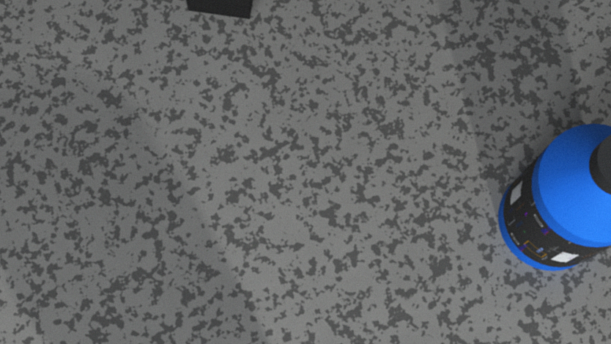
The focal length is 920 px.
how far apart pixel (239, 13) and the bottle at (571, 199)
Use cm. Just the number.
25.3
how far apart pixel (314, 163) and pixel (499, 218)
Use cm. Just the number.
12.1
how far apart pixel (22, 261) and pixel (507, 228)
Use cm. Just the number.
29.9
